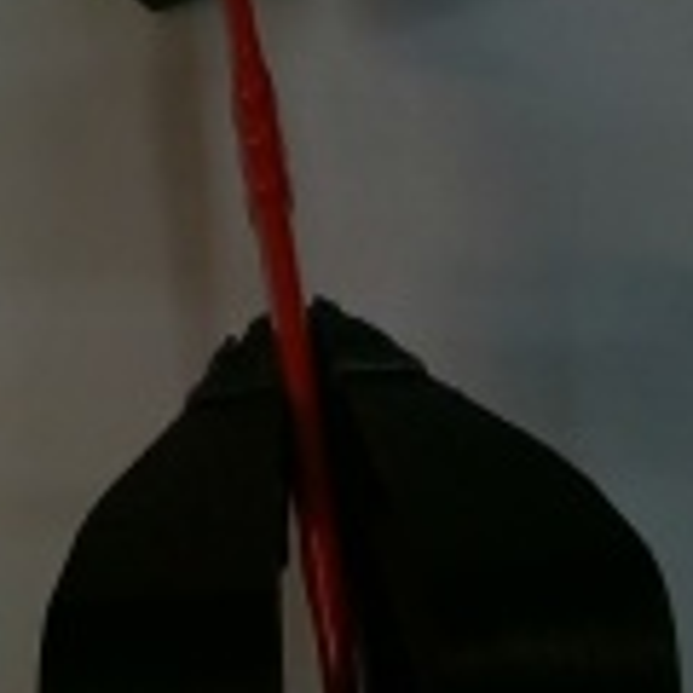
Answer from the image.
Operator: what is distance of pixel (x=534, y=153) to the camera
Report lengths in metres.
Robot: 0.194 m
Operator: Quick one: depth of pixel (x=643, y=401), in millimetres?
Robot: 194 mm
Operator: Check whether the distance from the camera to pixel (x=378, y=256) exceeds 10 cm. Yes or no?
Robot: yes
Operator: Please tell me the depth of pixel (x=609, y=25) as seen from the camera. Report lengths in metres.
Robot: 0.192 m
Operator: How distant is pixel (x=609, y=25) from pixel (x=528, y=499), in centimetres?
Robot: 12.9 cm
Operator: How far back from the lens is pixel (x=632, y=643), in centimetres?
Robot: 7.6 cm
